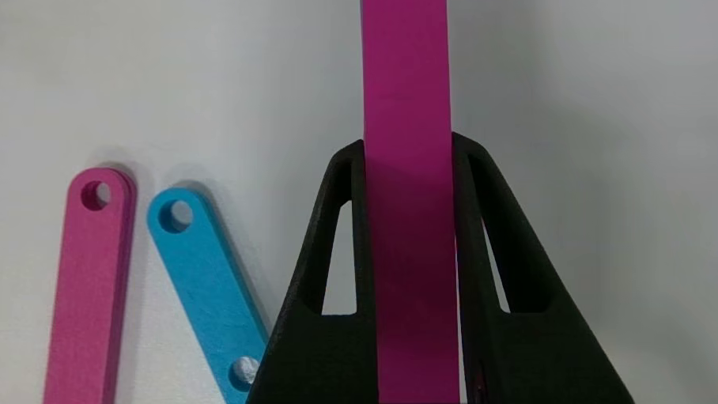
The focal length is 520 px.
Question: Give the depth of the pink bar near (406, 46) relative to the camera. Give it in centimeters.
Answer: About 11.6cm from the camera.

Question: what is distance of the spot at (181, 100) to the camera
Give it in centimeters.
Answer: 16.1cm.

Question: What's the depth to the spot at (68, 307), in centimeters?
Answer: Its depth is about 15.4cm.

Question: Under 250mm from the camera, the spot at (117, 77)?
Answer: yep

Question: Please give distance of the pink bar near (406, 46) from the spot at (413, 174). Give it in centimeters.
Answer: About 2.9cm apart.

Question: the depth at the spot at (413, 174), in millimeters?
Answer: Maybe 117mm.

